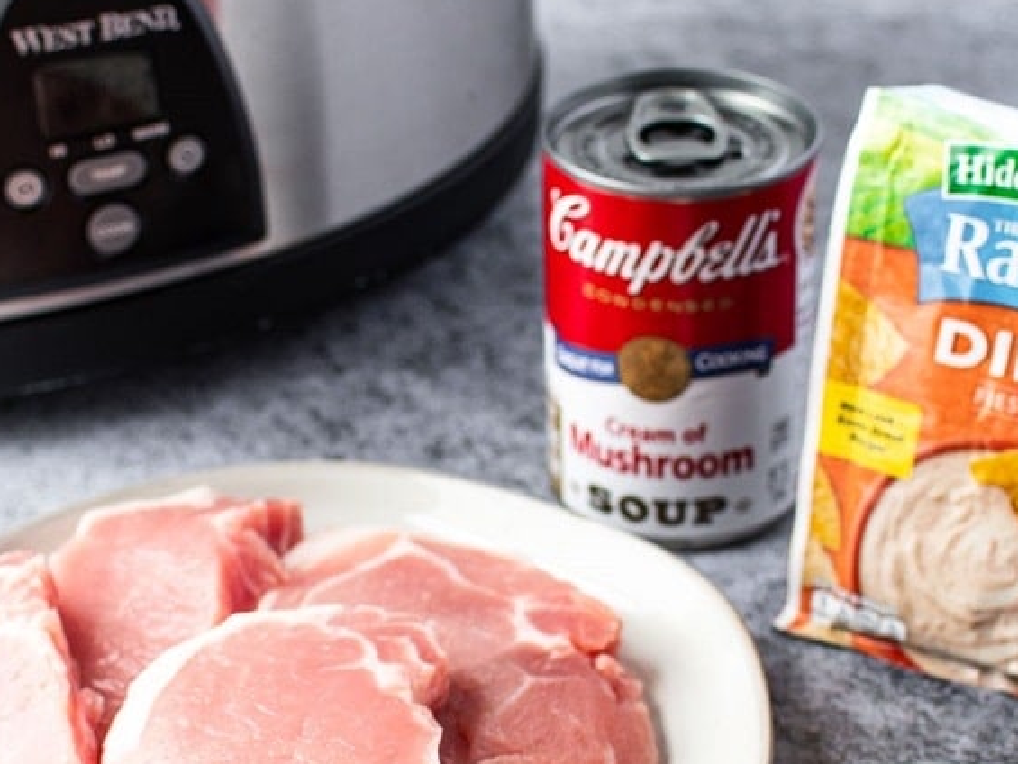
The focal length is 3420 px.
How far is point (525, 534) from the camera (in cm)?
84.0
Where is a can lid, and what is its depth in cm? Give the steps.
Position in the image: (681, 132)
Opposite edges: (546, 136), (817, 130)
Size in the image = sqrt((817 - 546)^2 + (136 - 130)^2) = 271 px
Actual size: about 6.6 cm
Distance = focal length * actual size / size in the image = 3420 * 6.6 / 271 = 83.3 cm
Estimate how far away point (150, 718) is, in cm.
73.4
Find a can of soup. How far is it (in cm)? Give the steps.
Position in the image: (678, 301)
Opposite edges: (674, 543), (681, 67)
Size in the image = sqrt((681 - 674)^2 + (543 - 67)^2) = 476 px
Actual size: about 11.5 cm
Distance = focal length * actual size / size in the image = 3420 * 11.5 / 476 = 82.6 cm
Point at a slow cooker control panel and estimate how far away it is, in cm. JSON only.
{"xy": [90, 121], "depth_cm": 85.3}
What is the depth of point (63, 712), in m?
0.746
